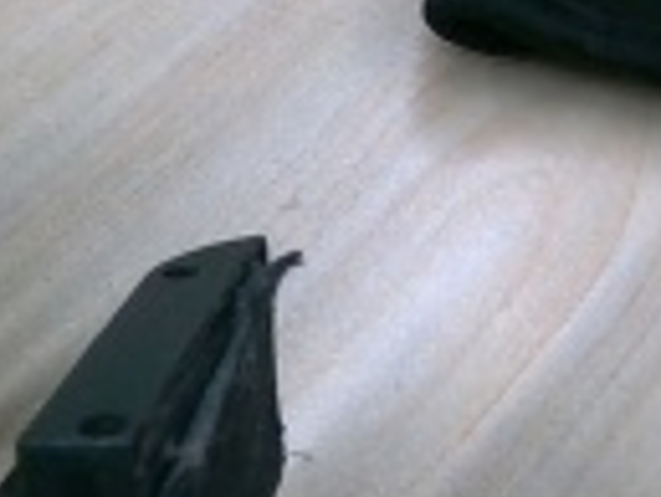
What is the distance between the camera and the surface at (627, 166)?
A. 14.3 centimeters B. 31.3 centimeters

A. 14.3 centimeters

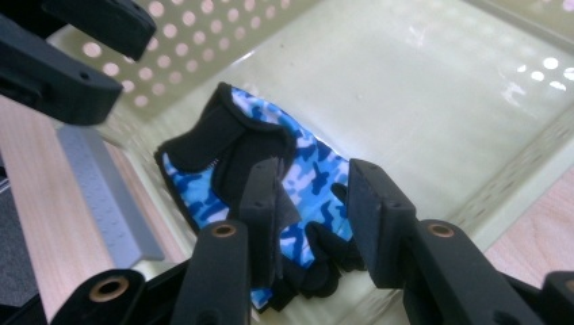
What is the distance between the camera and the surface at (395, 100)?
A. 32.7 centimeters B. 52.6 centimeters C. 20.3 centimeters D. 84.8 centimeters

C. 20.3 centimeters

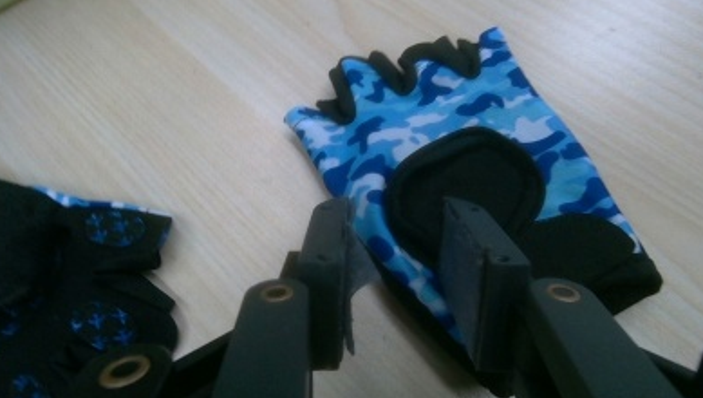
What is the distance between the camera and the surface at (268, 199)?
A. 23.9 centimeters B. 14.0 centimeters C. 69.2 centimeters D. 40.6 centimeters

B. 14.0 centimeters

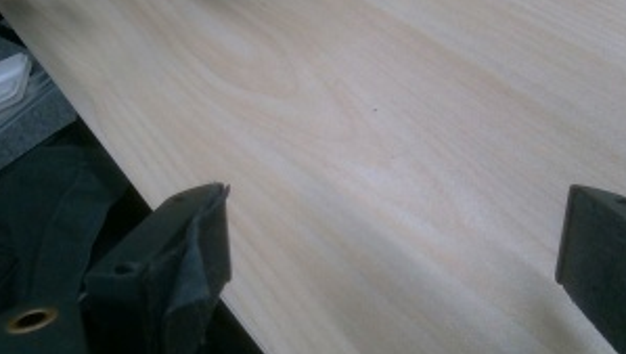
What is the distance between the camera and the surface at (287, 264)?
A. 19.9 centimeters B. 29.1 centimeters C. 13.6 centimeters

C. 13.6 centimeters

